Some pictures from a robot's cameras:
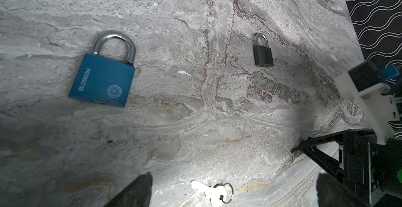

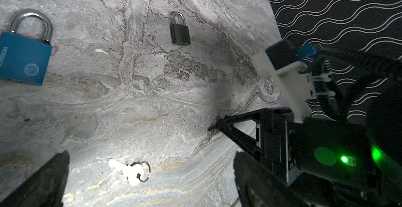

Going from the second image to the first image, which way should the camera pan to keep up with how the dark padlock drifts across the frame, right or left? right
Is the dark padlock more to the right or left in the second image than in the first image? left
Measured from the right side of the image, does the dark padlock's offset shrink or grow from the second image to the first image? shrink
